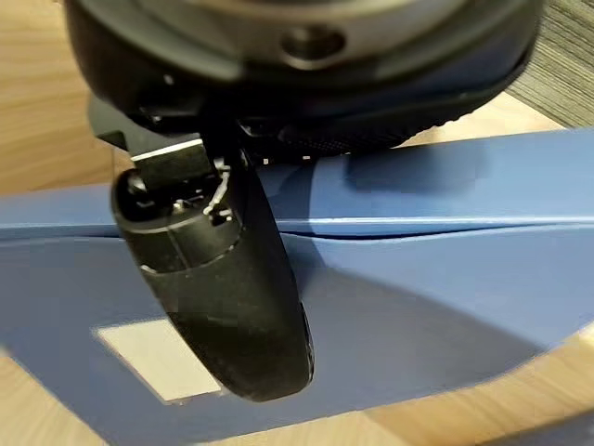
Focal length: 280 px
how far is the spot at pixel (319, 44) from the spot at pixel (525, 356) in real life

176 mm

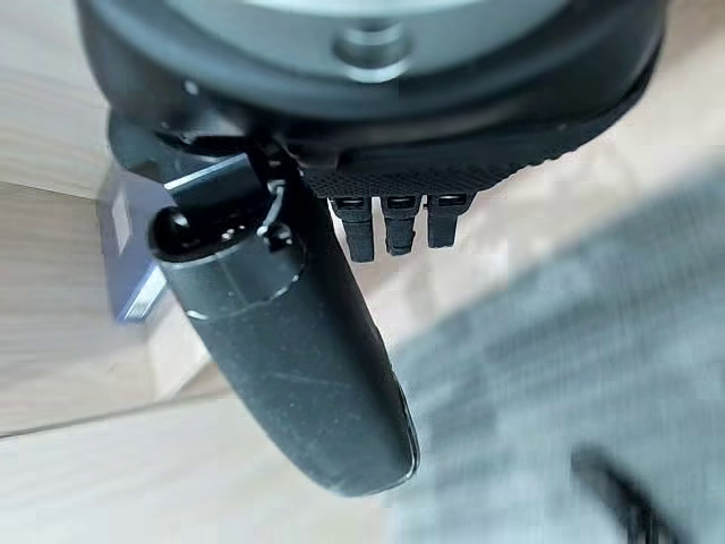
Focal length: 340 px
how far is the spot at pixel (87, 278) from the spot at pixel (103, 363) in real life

114 mm

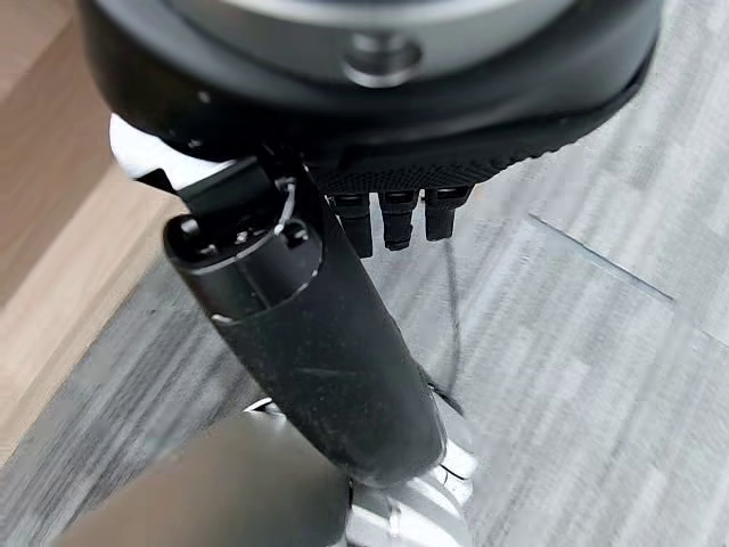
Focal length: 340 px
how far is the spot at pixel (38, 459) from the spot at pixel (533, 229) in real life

932 mm

